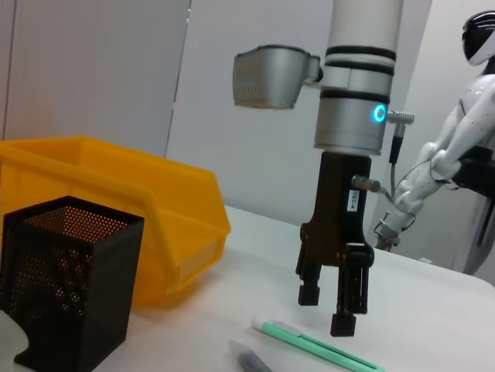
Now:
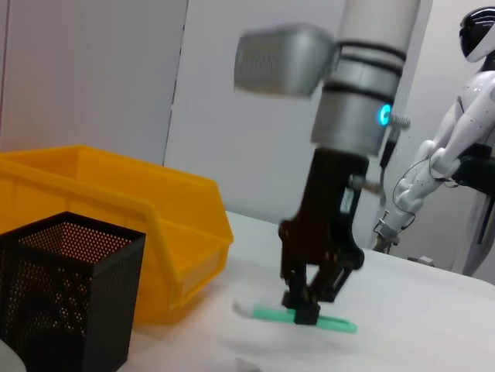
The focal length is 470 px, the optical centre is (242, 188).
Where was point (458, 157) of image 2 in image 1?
[458, 159]
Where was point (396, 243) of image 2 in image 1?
[396, 244]
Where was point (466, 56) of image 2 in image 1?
[469, 59]
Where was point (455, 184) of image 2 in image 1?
[456, 187]
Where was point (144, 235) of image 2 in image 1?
[143, 219]
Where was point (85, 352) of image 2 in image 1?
[84, 328]
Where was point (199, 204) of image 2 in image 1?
[198, 195]
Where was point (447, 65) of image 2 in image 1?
[450, 68]
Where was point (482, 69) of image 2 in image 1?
[484, 72]
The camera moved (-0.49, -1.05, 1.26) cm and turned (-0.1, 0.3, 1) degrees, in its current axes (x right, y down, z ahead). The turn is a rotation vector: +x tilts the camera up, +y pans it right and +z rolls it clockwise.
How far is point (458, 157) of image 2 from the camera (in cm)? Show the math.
Same point in image 1: (458, 159)
Lens distortion: small
Corrected for the turn = (458, 159) rotated by (0.1, -0.3, -1) degrees = (455, 155)
Parallax in x = 455 − 458 = -3 px, too small to triangulate
Depth by eye ≈ 183.2 cm
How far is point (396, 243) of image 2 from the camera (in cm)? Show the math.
Same point in image 1: (396, 244)
Lens distortion: small
Corrected for the turn = (396, 244) rotated by (0.1, -0.3, -1) degrees = (394, 240)
Parallax in y = 240 − 243 = -3 px, too small to triangulate
Depth by eye ≈ 203.3 cm
